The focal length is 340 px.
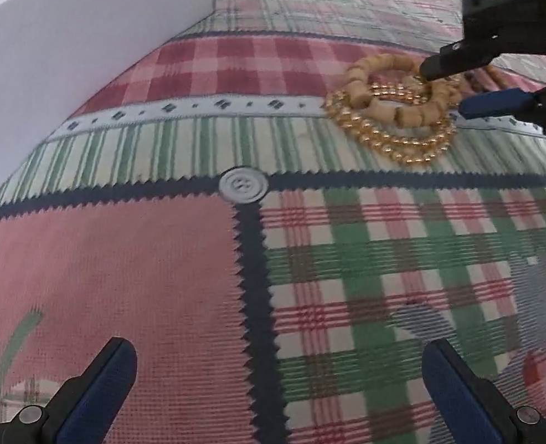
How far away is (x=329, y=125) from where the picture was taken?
0.198m

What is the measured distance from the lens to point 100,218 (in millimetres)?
151

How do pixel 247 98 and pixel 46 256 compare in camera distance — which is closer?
pixel 46 256

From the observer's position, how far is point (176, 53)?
0.235 metres

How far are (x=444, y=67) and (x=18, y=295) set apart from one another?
10.38 inches

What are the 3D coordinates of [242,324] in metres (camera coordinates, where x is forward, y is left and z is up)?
(0.130, 0.012, -0.040)

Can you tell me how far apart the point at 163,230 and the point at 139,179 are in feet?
0.115

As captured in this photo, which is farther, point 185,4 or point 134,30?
point 185,4

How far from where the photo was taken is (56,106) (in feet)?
0.585

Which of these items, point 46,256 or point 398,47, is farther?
point 398,47

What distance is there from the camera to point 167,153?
0.175 m

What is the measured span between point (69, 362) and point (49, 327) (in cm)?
1.9

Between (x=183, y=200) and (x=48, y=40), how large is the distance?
0.131m

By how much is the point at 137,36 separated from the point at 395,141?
19.8 cm

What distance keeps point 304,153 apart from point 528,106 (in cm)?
15.3

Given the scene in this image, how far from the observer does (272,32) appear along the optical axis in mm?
261

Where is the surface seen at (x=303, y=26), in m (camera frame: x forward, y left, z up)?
(0.274, -0.027, 0.178)

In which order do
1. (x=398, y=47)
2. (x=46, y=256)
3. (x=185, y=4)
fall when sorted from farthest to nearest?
1. (x=398, y=47)
2. (x=185, y=4)
3. (x=46, y=256)

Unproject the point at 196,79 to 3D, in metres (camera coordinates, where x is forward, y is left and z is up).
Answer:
(0.214, 0.052, 0.097)

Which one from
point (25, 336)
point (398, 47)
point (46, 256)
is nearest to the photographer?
point (25, 336)

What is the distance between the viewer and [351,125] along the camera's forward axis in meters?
0.194

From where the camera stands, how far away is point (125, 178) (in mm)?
165

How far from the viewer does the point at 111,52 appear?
200 mm
